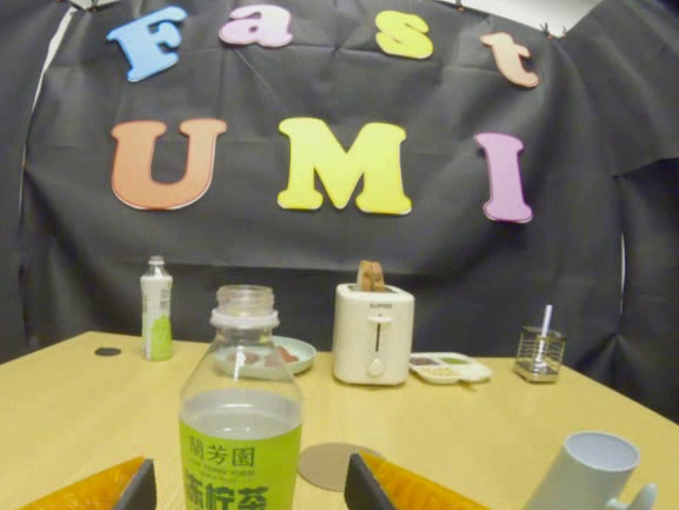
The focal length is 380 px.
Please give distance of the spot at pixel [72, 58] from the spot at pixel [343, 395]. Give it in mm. They're about 1298 mm apart.
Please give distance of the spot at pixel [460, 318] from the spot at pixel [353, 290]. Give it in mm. They're about 427 mm apart.
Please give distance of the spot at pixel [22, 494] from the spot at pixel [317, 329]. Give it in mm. They're about 746 mm apart.
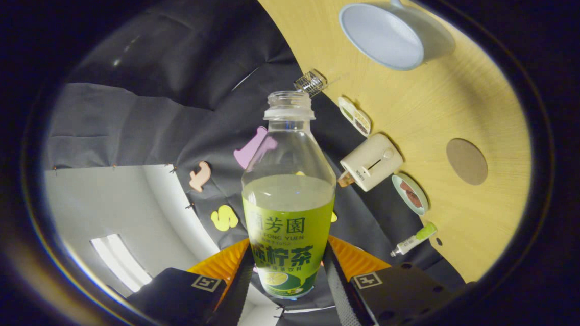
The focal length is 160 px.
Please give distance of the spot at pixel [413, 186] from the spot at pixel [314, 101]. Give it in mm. They're about 655 mm apart.
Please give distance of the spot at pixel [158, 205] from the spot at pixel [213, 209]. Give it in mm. They're about 871 mm apart.
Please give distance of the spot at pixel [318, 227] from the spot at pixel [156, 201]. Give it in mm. They're about 1911 mm apart.
